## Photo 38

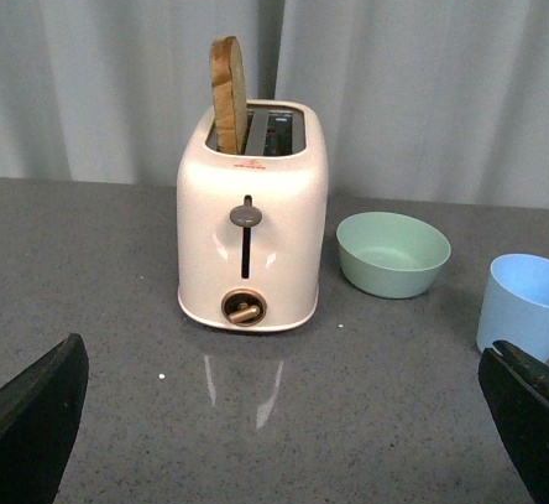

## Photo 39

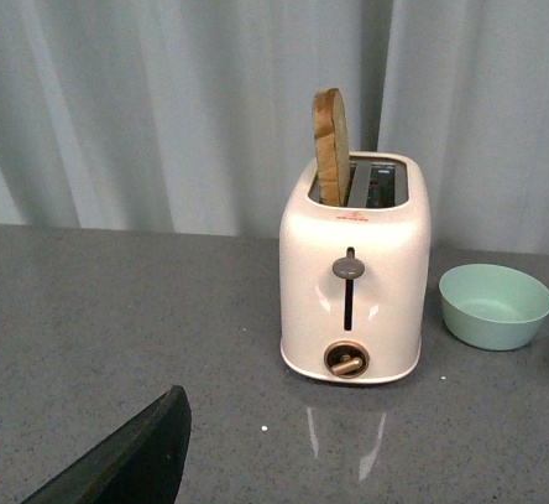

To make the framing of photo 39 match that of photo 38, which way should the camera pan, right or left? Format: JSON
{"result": "right"}

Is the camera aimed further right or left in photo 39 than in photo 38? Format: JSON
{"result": "left"}

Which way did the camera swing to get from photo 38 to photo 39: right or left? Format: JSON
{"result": "left"}

